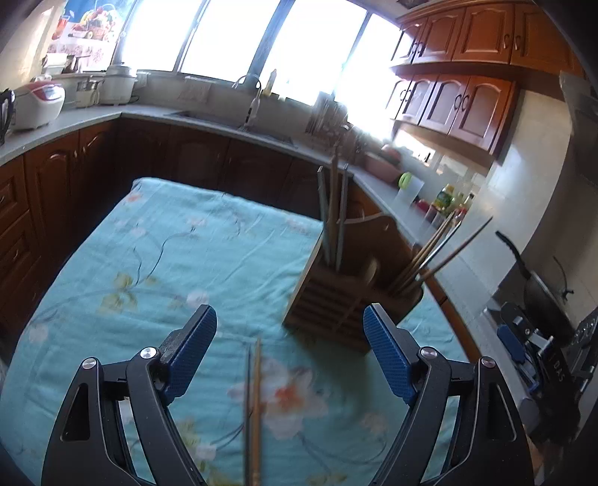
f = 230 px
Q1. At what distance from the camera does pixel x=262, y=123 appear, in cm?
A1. 146.7 centimeters

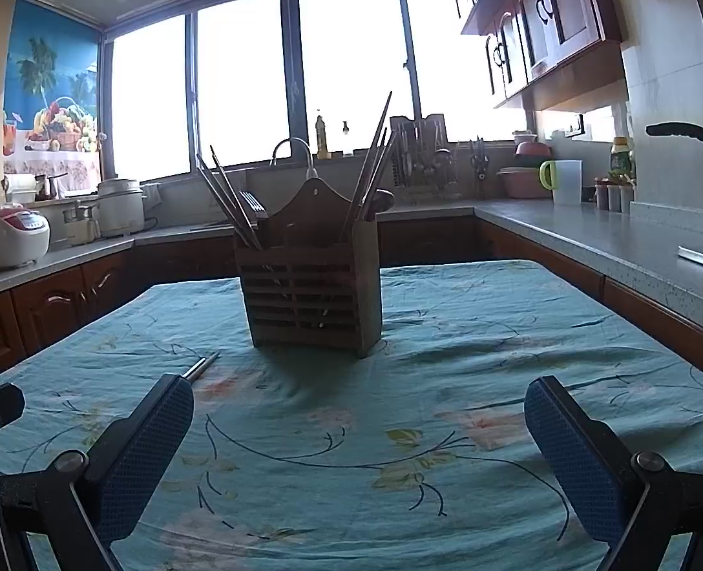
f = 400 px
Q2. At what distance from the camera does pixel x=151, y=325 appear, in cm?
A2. 53.7 centimeters

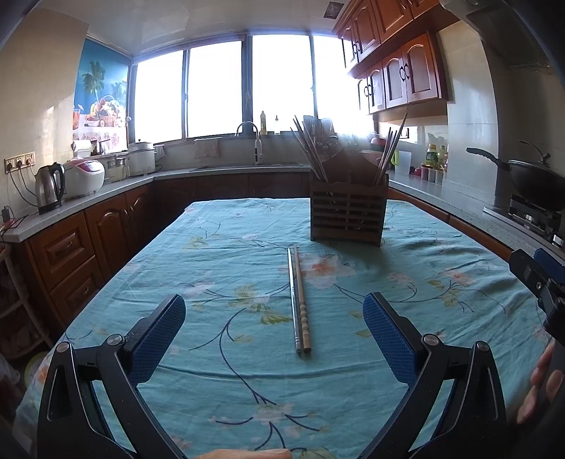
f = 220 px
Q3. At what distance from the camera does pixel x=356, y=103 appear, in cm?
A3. 166.3 centimeters

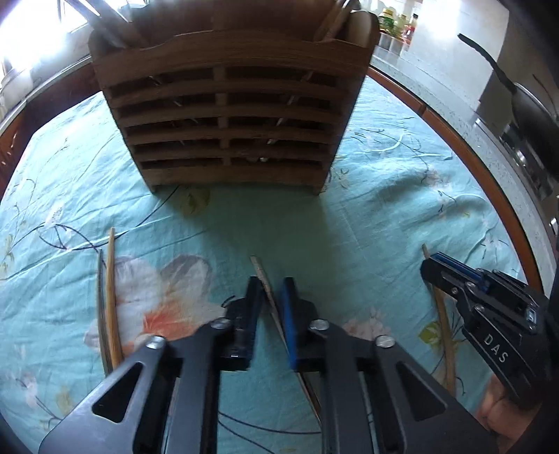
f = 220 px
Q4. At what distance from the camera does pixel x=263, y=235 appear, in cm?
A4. 14.2 centimeters

